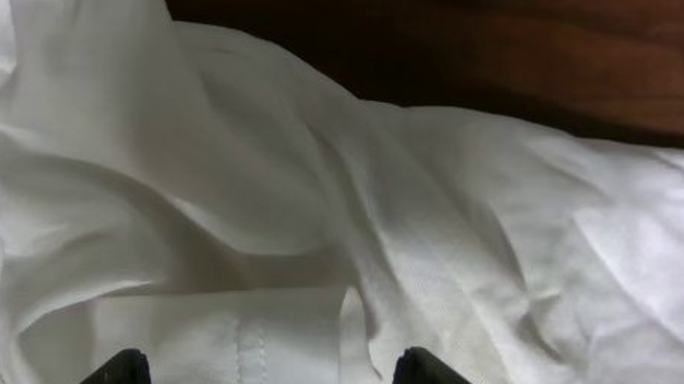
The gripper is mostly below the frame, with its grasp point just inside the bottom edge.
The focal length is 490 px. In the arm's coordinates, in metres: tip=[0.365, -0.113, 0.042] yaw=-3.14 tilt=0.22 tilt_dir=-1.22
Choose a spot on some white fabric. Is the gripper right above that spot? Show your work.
White fabric: at (127, 185)
Going straight down, the gripper lands at: (284, 273)
Error right in the picture ≈ -0.034 m
Error up in the picture ≈ 0.032 m
Picture right, in the arm's axes = (cos(yaw), sin(yaw)) = (cos(-3.14), sin(-3.14)) = (-1.000, -0.002)
Picture up, in the arm's axes = (-sin(yaw), cos(yaw)) = (0.002, -1.000)
Move = error right · picture right + error up · picture up = -0.034 · (-1.000, -0.002) + 0.032 · (0.002, -1.000) = (0.034, -0.032) m
New position = tip + move = (0.365, -0.113) + (0.034, -0.032) = (0.399, -0.145) m
Distance to move = √(0.034² + (-0.032)²) = 0.047 m
Lined up (within 0.02 m)? 0.047 ≥ 0.02, so no
